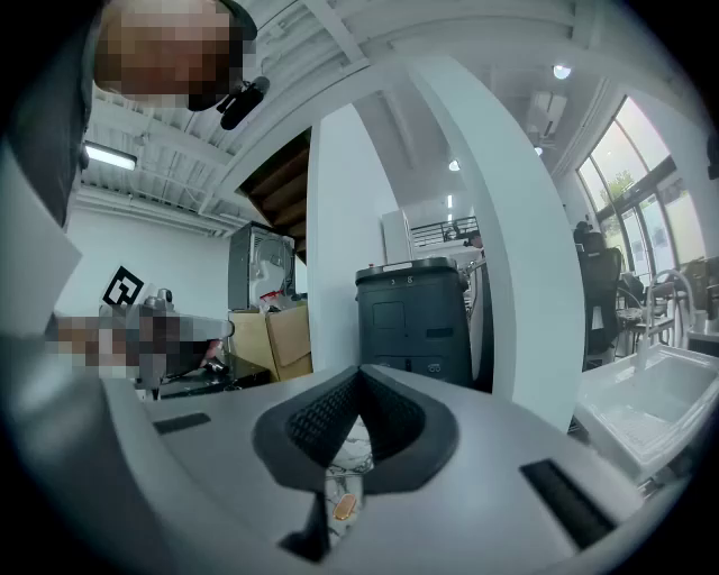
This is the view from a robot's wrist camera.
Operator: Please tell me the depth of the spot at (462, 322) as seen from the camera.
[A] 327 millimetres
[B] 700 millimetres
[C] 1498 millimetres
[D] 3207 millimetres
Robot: B
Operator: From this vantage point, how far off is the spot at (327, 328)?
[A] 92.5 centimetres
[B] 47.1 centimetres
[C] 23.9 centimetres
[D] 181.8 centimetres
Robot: A
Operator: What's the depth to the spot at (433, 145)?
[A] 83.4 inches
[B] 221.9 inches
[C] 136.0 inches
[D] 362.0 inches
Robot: C
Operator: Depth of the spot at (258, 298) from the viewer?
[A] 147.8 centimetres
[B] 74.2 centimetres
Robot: A
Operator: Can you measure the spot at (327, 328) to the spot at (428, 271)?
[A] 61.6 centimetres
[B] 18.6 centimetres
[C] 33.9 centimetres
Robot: A
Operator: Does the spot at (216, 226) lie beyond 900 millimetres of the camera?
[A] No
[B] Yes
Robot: B
